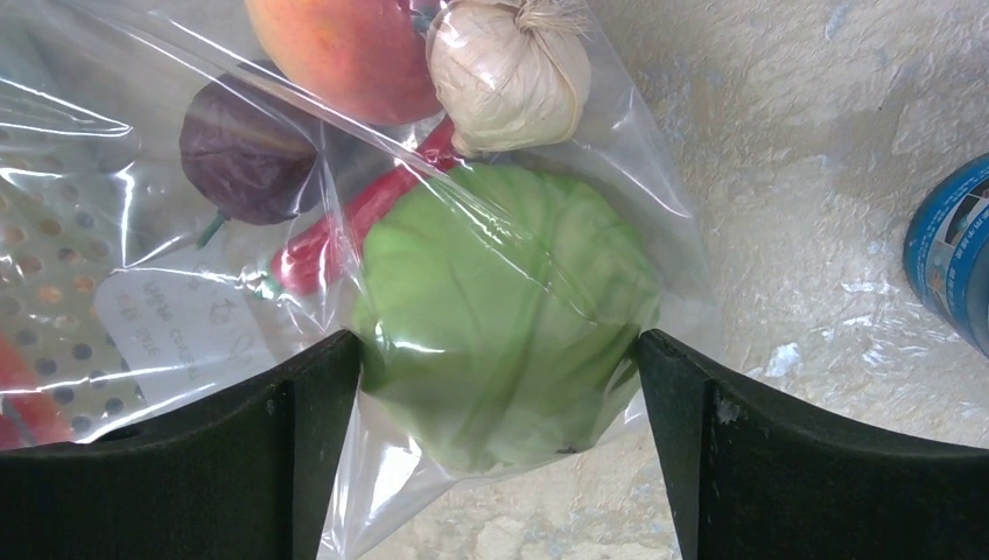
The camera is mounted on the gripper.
Would the red chili at (307,263) need a longer hook than the round green cabbage to pull it in to the camera? Answer in JSON. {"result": "yes"}
To guard the round green cabbage against a sideways collision with the red chili at (307,263), on which side of the round green cabbage should a bumper go, left or right? Answer in JSON. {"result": "left"}
Taking horizontal pixel position as a number rising toward the right, does the red chili at (307,263) score higher than the round green cabbage? Answer in JSON. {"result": "no"}
